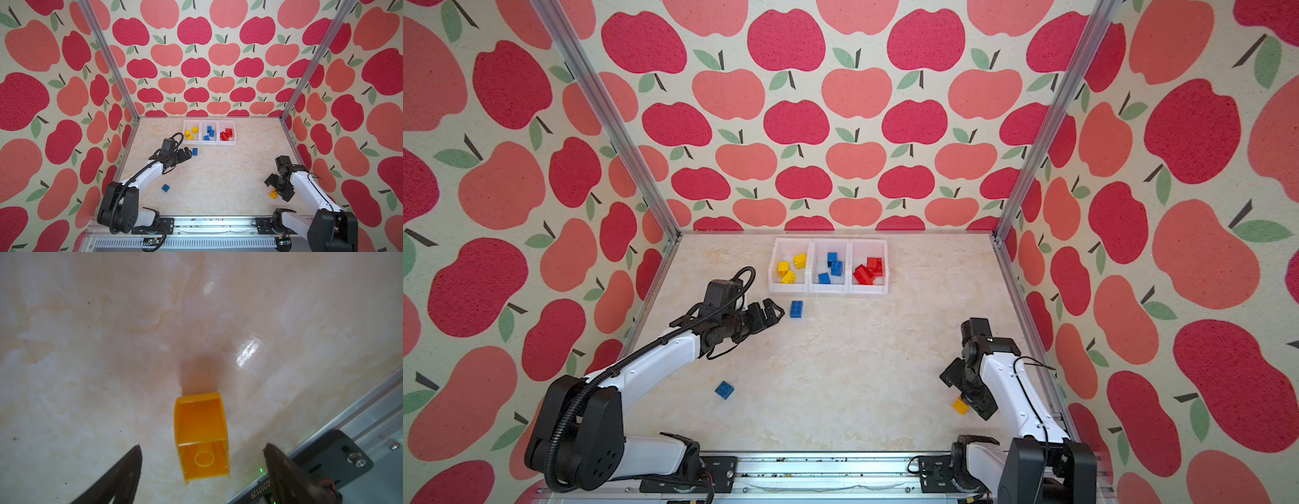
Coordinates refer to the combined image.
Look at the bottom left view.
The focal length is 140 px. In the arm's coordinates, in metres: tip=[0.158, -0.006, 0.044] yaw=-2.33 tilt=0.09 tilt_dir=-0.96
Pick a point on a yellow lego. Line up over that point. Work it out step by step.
Yellow lego: pixel (202, 437)
Going straight down, the gripper lands at: (201, 452)
Error right in the image ≈ 0.000 m
Error up in the image ≈ 0.016 m
Image right, in the arm's axes = (cos(yaw), sin(yaw)) = (cos(-2.33), sin(-2.33)) = (-0.688, -0.725)
Image up, in the arm's axes = (-sin(yaw), cos(yaw)) = (0.725, -0.688)
Move = error right × image right + error up × image up = 0.000 × (-0.688, -0.725) + 0.016 × (0.725, -0.688) = (0.012, -0.011) m
Target = tip + move = (0.158, -0.006) + (0.012, -0.011) = (0.170, -0.017) m
Length of the move = √(0.012² + (-0.011)²) = 0.016 m
Lined up already (within 0.02 m)? 0.016 < 0.02, so yes
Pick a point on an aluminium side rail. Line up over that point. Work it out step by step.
Aluminium side rail: pixel (358, 414)
Going straight down, the gripper lands at: (201, 452)
Error right in the image ≈ 0.156 m
Error up in the image ≈ -0.006 m, ignoring height (the point only appears above the landing spot because of the viewpoint)
Image right, in the arm's axes = (cos(yaw), sin(yaw)) = (cos(-2.33), sin(-2.33)) = (-0.688, -0.725)
Image up, in the arm's axes = (-sin(yaw), cos(yaw)) = (0.725, -0.688)
Move = error right × image right + error up × image up = 0.156 × (-0.688, -0.725) + (-0.006) × (0.725, -0.688) = (-0.112, -0.109) m
Target = tip + move = (0.158, -0.006) + (-0.112, -0.109) = (0.046, -0.115) m
Length of the move = √((-0.112)² + (-0.109)²) = 0.156 m
Lined up already (within 0.02 m)? 0.156 ≥ 0.02, so no
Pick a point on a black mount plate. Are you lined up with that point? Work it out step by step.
Black mount plate: pixel (327, 459)
Going straight down, the gripper lands at: (201, 452)
Error right in the image ≈ 0.130 m
Error up in the image ≈ -0.052 m
Image right, in the arm's axes = (cos(yaw), sin(yaw)) = (cos(-2.33), sin(-2.33)) = (-0.688, -0.725)
Image up, in the arm's axes = (-sin(yaw), cos(yaw)) = (0.725, -0.688)
Move = error right × image right + error up × image up = 0.130 × (-0.688, -0.725) + (-0.052) × (0.725, -0.688) = (-0.127, -0.058) m
Target = tip + move = (0.158, -0.006) + (-0.127, -0.058) = (0.031, -0.064) m
Length of the move = √((-0.127)² + (-0.058)²) = 0.140 m
Lined up (within 0.02 m)? 0.140 ≥ 0.02, so no
